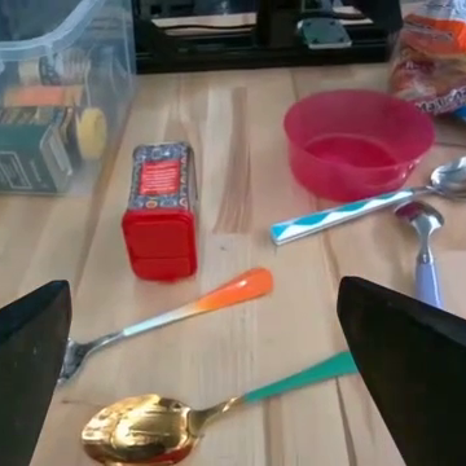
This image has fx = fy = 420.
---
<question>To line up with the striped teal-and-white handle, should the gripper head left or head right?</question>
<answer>Right.</answer>
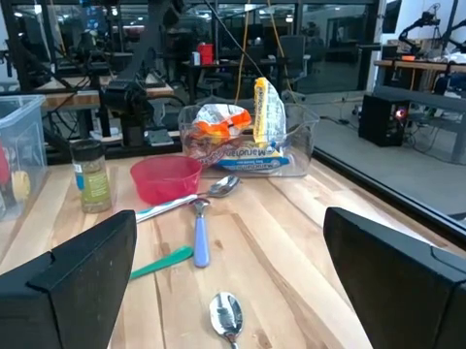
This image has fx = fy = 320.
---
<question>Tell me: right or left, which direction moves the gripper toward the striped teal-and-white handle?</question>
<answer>Left.</answer>
